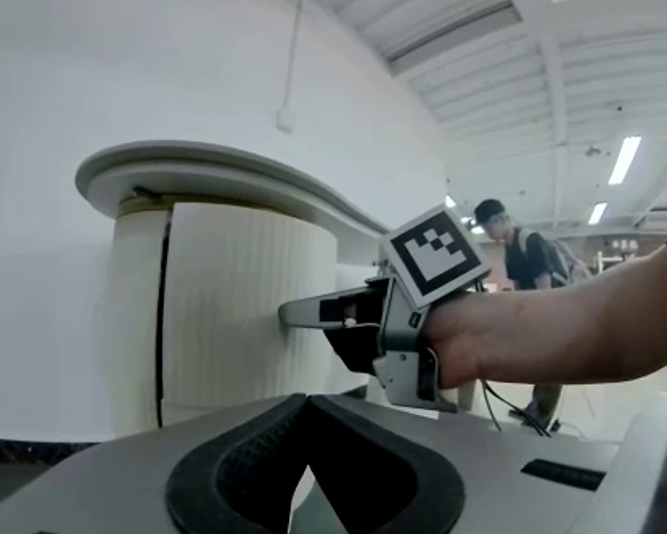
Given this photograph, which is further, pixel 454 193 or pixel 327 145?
pixel 454 193

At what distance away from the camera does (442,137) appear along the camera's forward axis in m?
2.95

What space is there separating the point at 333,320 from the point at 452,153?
3918 millimetres

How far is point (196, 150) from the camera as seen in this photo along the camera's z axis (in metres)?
0.22

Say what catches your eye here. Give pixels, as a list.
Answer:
- person (513, 253)

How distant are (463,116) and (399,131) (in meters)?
1.37

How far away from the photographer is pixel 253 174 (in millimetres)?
273

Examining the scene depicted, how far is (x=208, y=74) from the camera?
0.77 m

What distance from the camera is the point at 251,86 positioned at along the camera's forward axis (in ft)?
3.00

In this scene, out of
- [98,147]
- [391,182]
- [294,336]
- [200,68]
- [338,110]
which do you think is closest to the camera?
[294,336]

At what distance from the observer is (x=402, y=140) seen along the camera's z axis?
1872 mm

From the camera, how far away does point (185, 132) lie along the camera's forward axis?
72.3cm

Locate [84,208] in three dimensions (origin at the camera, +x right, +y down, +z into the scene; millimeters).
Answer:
(-734, -190, 497)

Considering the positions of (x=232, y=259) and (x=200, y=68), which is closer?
(x=232, y=259)

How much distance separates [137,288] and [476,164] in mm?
4357

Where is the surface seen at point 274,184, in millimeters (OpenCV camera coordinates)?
(-74, -106, 293)

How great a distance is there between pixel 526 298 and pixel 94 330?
0.94 m

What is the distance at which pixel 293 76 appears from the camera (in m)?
1.08
